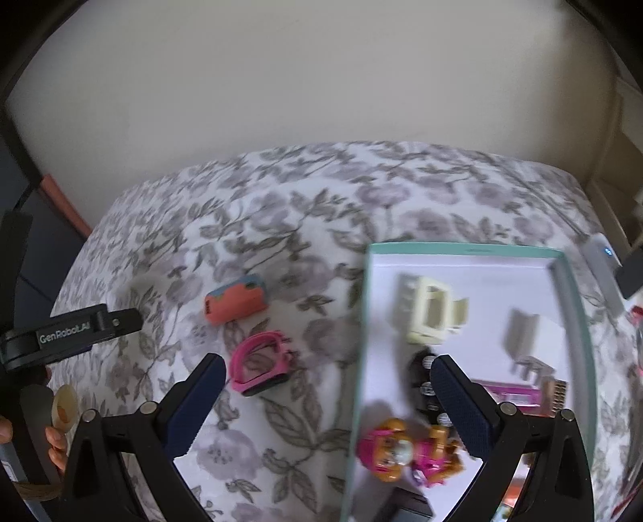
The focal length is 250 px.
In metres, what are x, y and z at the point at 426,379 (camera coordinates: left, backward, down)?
(-0.072, -0.157, 0.069)

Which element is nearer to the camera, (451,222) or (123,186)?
(451,222)

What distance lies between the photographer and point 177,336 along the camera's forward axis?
0.836 feet

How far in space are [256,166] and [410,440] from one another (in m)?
0.466

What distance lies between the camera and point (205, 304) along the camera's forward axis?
244 mm

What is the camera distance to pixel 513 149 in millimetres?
310

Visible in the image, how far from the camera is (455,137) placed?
13.23 inches

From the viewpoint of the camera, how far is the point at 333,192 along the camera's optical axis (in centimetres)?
32.1

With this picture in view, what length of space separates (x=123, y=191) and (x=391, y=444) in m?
0.993

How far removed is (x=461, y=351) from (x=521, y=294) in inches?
3.74

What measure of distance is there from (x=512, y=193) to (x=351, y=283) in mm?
280

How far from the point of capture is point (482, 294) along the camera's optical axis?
20.7 cm

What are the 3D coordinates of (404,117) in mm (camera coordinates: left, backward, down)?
(-133, -338, -283)

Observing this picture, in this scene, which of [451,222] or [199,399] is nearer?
[199,399]

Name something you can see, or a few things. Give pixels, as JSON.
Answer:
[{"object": "pink ring", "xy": [259, 363]}, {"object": "tray", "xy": [364, 361]}]

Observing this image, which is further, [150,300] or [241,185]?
[241,185]

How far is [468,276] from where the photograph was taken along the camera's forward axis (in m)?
0.220

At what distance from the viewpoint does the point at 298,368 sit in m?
0.213
